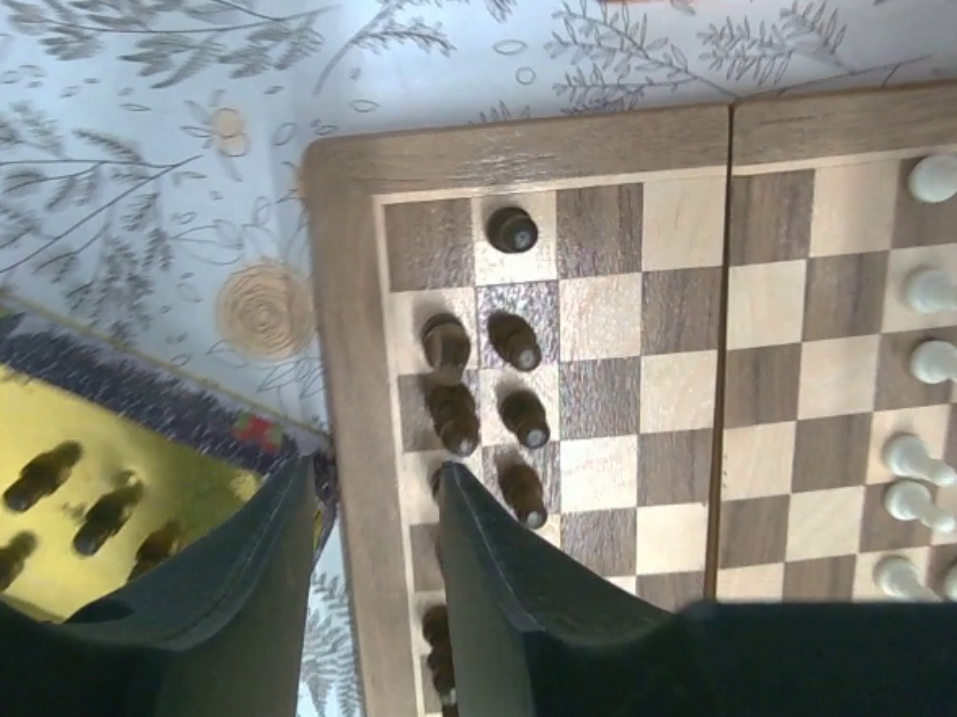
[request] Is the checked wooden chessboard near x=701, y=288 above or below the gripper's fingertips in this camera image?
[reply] Above.
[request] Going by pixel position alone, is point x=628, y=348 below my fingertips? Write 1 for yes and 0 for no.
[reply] 0.
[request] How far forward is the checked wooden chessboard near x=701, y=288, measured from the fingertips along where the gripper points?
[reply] 0.105 m.
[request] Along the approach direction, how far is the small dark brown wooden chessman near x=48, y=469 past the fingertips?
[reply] 0.074 m.
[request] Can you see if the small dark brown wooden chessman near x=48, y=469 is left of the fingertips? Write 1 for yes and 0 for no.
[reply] 1
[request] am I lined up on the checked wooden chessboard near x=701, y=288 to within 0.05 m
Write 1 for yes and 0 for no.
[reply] 0
